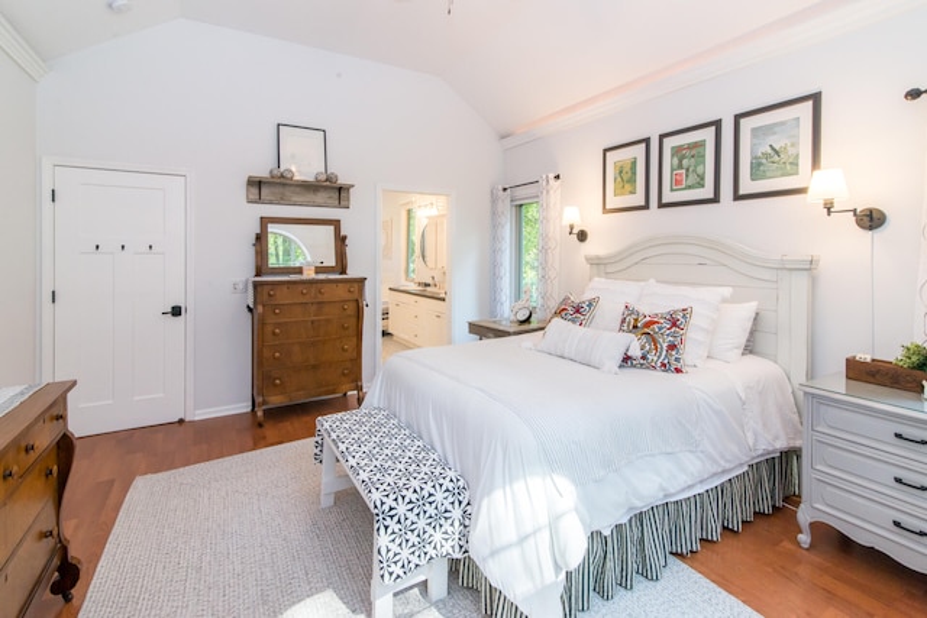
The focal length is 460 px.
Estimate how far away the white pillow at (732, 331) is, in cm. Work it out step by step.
Edge pixels: (740, 302), (724, 361)
Actual size ~ 36.1 cm
Apparent size = sqrt((740 - 724)**2 + (361 - 302)**2) = 61 px
Depth = focal length * actual size / apparent size = 460 * 36.1 / 61 = 272.2 cm
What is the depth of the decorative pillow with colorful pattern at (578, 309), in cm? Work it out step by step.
Edge pixels: (551, 317), (599, 297)
Actual size ~ 34.8 cm
Apparent size = sqrt((599 - 551)**2 + (317 - 297)**2) = 52 px
Depth = focal length * actual size / apparent size = 460 * 34.8 / 52 = 307.8 cm
